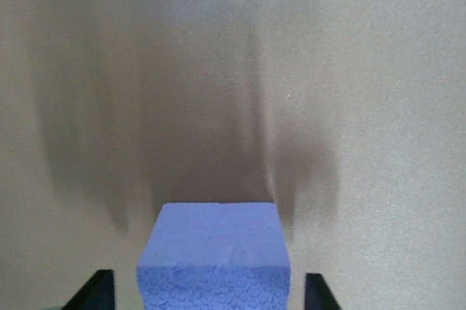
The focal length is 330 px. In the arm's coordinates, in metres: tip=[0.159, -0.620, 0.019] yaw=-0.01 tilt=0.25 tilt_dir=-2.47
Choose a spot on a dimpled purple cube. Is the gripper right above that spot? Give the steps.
Dimpled purple cube: at (214, 298)
Going straight down, the gripper lands at: (210, 290)
Error right in the image ≈ 0.013 m
Error up in the image ≈ 0.024 m (measured in the arm's xy plane; from this camera angle, the point appears below the landing spot)
Image right, in the arm's axes = (cos(yaw), sin(yaw)) = (cos(-0.01), sin(-0.01)) = (1.000, -0.010)
Image up, in the arm's axes = (-sin(yaw), cos(yaw)) = (0.010, 1.000)
Move = error right * image right + error up * image up = 0.013 * (1.000, -0.010) + 0.024 * (0.010, 1.000) = (0.013, 0.024) m
New position = tip + move = (0.159, -0.620) + (0.013, 0.024) = (0.172, -0.596) m
Length of the move = sqrt(0.013^2 + 0.024^2) = 0.027 m
Lined up (within 0.02 m)? 0.027 >= 0.02, so no
